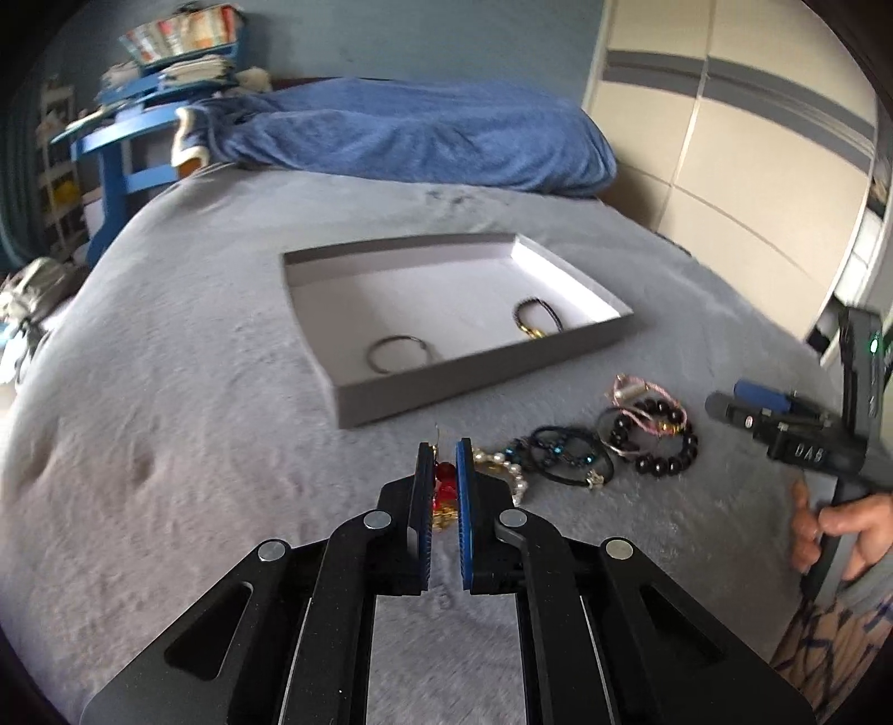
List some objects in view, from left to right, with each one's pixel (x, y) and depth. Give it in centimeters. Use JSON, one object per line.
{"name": "gray shallow box", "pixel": [457, 294], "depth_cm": 33.5}
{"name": "blue blanket", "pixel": [501, 134], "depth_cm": 88.9}
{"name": "white pearl bracelet", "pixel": [518, 485], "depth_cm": 18.2}
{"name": "black cord bracelet", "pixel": [547, 445], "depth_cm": 20.3}
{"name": "pink bracelet", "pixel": [625, 388], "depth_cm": 26.9}
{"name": "black bead bracelet", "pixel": [644, 463], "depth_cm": 19.9}

